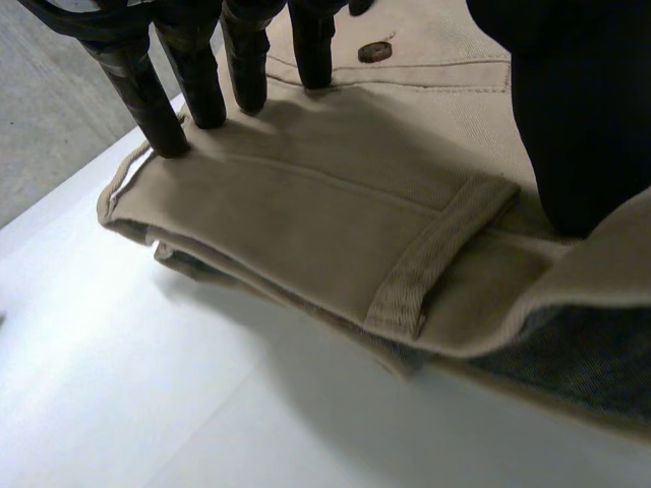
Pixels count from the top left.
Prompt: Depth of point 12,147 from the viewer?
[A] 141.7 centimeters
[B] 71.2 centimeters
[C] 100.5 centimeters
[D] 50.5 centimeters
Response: D

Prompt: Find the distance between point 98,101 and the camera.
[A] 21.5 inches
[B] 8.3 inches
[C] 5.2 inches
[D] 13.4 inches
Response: A

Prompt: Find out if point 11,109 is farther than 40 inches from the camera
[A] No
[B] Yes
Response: A

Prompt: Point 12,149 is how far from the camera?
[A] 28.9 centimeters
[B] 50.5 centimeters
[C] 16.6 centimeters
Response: B

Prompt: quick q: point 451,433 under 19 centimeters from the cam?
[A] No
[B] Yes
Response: B

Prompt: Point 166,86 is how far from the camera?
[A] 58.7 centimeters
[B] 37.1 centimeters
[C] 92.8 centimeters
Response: A

